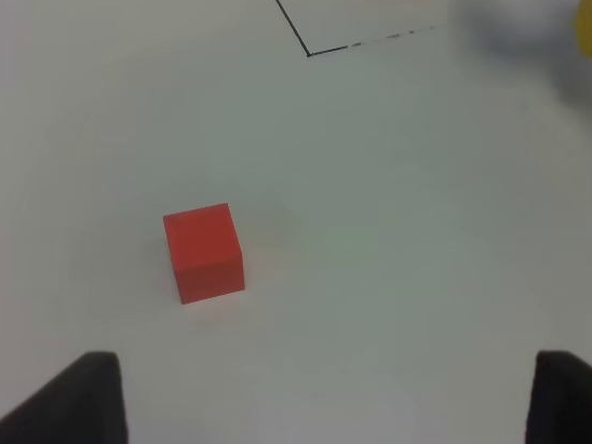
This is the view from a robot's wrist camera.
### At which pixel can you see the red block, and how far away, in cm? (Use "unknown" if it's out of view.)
<203, 253>, 38.1 centimetres

